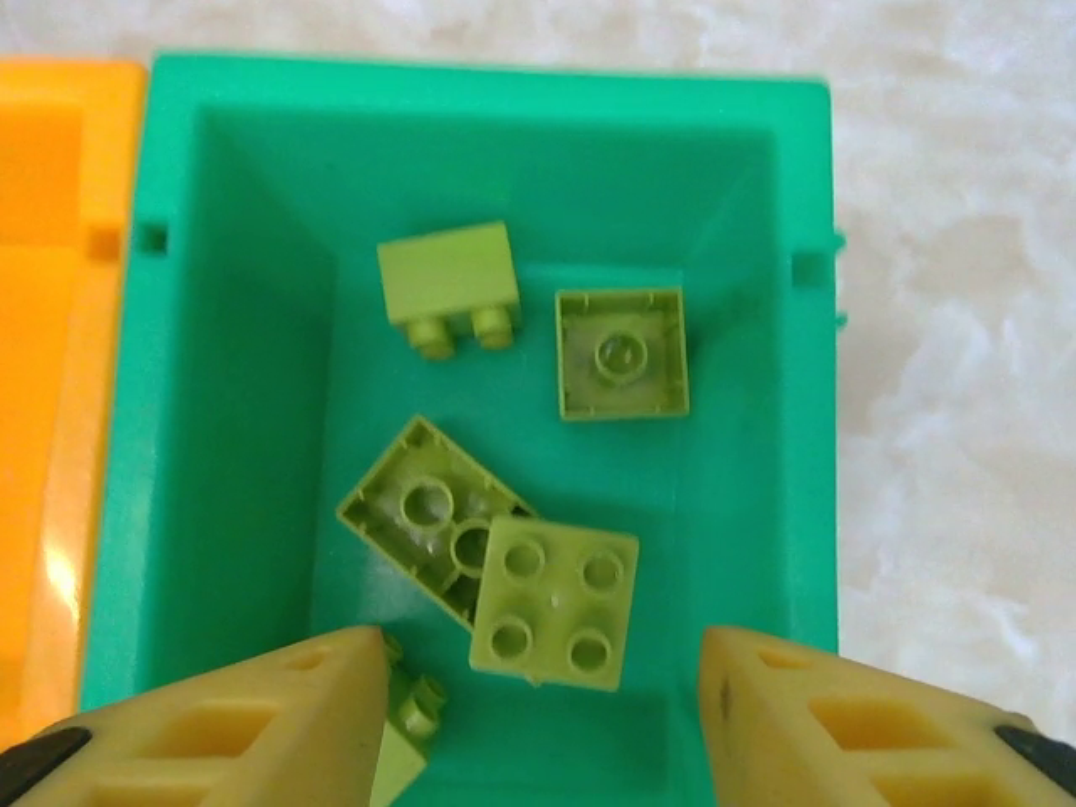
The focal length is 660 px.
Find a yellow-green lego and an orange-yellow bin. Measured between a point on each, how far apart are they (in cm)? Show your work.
Yellow-green lego: pixel (449, 286), depth: about 15.5 cm
Orange-yellow bin: pixel (69, 113), depth: about 11.7 cm
Offset across the image: about 6.7 cm
Depth offset = 15.5 - 11.7 = 3.8 cm
Distance = sqrt(offset across the image^2 + depth offset^2) = sqrt(6.7^2 + 3.8^2) = 7.7 cm
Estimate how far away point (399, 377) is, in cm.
18.4
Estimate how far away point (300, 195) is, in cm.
14.5
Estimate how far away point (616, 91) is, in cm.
11.4
